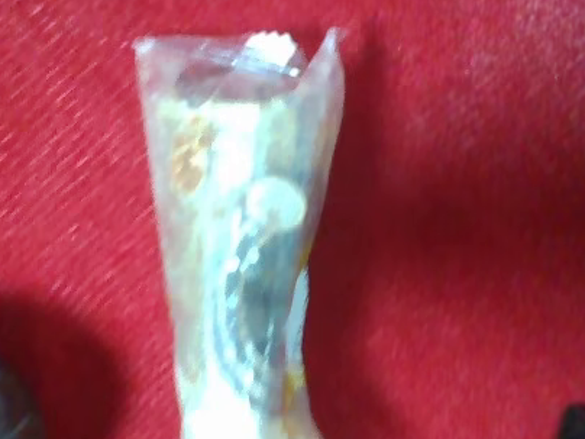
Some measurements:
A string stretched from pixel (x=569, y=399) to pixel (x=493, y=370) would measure 0.8in.
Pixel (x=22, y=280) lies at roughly 8.6in from the camera.
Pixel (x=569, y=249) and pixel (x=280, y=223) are 3.3in apart.
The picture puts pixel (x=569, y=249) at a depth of 8.8in.
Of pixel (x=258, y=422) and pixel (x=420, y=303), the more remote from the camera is pixel (x=420, y=303).
